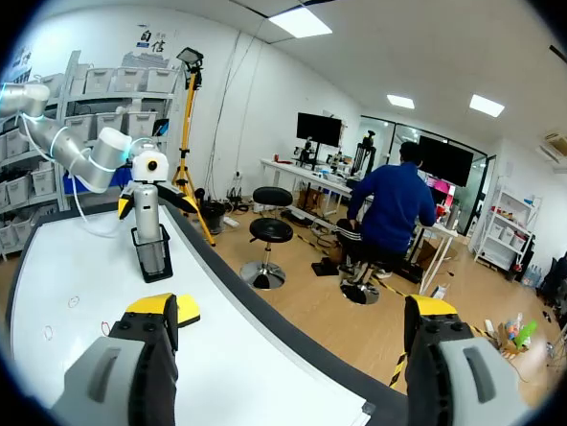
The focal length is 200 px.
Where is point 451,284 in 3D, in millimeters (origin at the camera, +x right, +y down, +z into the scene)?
(2101, 912, 1763)

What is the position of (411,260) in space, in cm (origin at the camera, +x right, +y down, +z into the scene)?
(157.7, 59.5, 209.3)

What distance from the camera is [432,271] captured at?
1928 mm

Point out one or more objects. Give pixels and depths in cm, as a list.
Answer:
- holder (154, 257): 34.0 cm
- eraser (186, 311): 29.0 cm

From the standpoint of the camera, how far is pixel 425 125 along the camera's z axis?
4.142 meters

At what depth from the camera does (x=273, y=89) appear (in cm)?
289.7

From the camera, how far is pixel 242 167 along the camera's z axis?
308.4cm

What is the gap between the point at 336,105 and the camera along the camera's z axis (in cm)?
423.9

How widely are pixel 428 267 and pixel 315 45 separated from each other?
11.397 feet

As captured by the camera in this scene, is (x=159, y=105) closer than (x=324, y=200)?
Yes

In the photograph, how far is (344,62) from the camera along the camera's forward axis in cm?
266.4

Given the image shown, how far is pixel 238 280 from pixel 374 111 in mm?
6185

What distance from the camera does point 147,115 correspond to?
52.82 inches

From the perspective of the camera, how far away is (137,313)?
0.238 ft

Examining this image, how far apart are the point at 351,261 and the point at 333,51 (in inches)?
119.56

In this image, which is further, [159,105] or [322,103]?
[322,103]

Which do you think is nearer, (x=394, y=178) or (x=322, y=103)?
(x=394, y=178)

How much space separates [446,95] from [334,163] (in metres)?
2.630
